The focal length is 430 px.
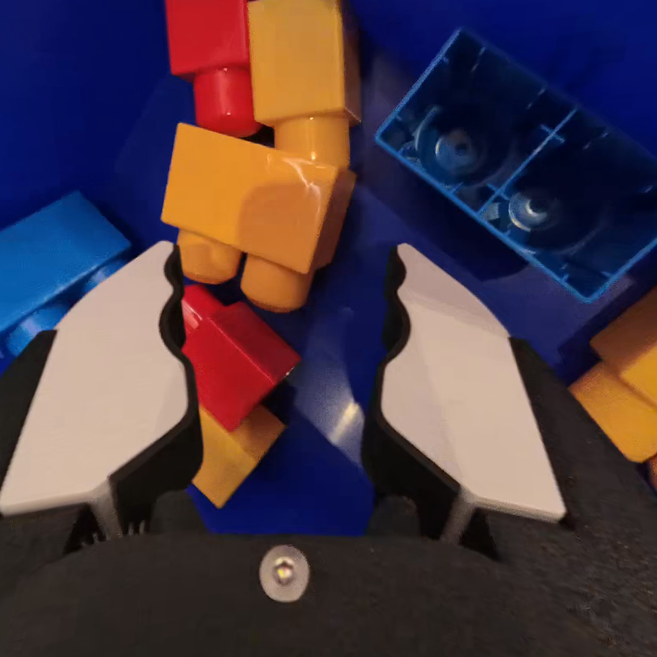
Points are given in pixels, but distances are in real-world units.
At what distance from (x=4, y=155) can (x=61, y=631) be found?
0.551 feet

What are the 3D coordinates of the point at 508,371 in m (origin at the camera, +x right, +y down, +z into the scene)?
(0.034, 0.007, 0.088)

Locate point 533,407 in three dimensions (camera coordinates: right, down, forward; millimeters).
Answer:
(35, 13, 82)

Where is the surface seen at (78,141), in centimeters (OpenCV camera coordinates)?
(-10.7, -8.0, 16.4)

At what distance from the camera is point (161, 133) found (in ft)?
0.584

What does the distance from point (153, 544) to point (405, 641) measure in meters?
0.030

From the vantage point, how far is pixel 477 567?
0.056 metres

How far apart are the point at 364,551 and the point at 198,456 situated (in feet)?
0.119

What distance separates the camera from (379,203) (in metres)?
0.164

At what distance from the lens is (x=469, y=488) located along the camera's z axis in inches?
2.70

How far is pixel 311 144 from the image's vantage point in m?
0.134

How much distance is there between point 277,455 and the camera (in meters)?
0.210

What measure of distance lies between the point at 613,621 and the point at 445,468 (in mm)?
23

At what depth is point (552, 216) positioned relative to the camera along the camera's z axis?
14.3cm

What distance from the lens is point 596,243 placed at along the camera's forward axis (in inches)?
4.81

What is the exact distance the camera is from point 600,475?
0.072 meters
